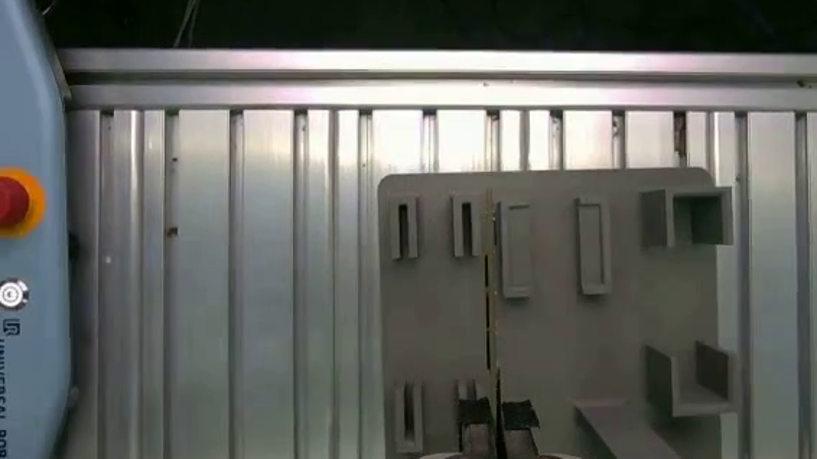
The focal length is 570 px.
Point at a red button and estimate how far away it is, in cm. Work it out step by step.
Position in the image: (13, 192)
Edges: (14, 179), (14, 227)
Size in pixels = 227 - 179 = 48 px
Actual size ≈ 2.5 cm
Depth = focal length * actual size / size in pixels = 570 * 2.5 / 48 = 29.7 cm
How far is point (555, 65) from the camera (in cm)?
35.9
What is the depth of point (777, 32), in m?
1.231
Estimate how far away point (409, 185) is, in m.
0.347
